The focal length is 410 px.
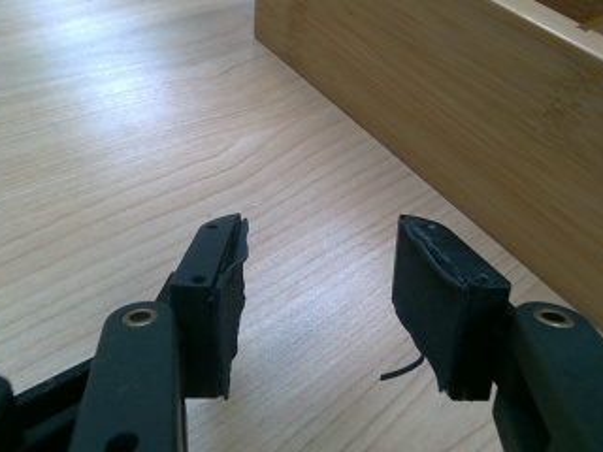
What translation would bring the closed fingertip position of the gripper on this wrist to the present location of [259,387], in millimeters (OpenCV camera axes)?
(-18, 41, 7)

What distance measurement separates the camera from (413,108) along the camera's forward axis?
167 mm

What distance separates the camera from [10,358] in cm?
11.7

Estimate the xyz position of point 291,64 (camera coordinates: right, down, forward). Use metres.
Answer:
(-0.006, -0.086, 0.218)

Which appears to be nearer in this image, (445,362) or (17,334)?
(445,362)

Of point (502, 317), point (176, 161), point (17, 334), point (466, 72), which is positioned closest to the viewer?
point (502, 317)

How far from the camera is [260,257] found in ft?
0.484

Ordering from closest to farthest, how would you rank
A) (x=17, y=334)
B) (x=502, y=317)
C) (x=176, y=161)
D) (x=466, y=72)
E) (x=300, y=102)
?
1. (x=502, y=317)
2. (x=17, y=334)
3. (x=466, y=72)
4. (x=176, y=161)
5. (x=300, y=102)

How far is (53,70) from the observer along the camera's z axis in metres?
0.197

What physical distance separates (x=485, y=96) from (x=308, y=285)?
0.088m

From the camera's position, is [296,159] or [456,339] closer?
[456,339]

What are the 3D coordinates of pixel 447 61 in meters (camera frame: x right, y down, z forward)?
(0.051, -0.058, 0.146)

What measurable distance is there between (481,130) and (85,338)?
0.150 metres

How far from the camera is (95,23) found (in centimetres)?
22.5

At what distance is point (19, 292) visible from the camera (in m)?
0.129

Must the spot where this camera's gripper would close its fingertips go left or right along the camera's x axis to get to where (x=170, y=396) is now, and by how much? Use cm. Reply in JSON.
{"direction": "left", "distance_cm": 2.2}

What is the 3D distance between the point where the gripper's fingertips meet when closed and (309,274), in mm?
33

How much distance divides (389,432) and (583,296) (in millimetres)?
84

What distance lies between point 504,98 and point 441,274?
0.087 m

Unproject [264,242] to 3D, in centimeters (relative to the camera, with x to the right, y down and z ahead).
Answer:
(-1.4, 0.6, 15.1)

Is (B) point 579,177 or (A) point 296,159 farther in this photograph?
(A) point 296,159

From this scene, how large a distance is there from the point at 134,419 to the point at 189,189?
0.123 m

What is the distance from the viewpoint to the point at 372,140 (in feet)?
0.628

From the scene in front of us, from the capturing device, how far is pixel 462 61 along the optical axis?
0.466ft

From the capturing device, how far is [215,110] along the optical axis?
0.632 ft

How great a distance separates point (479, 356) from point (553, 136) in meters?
0.088

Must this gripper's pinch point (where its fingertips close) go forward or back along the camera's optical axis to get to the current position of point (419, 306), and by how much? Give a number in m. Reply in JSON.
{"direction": "back", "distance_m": 0.027}
